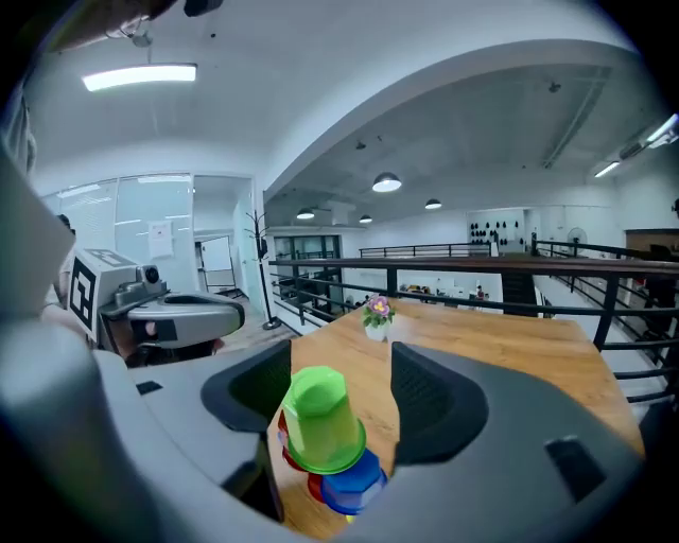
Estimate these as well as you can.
Operator: For this photo, is the point at (216, 139) or the point at (222, 238) closer to the camera?
(A) the point at (216, 139) (B) the point at (222, 238)
Robot: (A)
Operator: Does the point at (471, 313) or the point at (375, 158) sit farther from the camera?
(A) the point at (375, 158) (B) the point at (471, 313)
Robot: (A)
Operator: Depth estimate for the point at (244, 205), please.
(A) 3.86 metres (B) 2.51 metres
Robot: (B)
Operator: Which one is closer up, the point at (219, 228) or the point at (327, 343)?
(A) the point at (327, 343) (B) the point at (219, 228)
Robot: (A)
Operator: Checking: how far is the point at (219, 228) from the point at (471, 313)?
(A) 5.10 metres (B) 10.06 metres
Robot: (A)
Operator: The point at (375, 158) from the point at (222, 238), distance?
(A) 9.32 metres (B) 2.15 metres (C) 4.47 metres (D) 1.03 metres
Robot: (C)
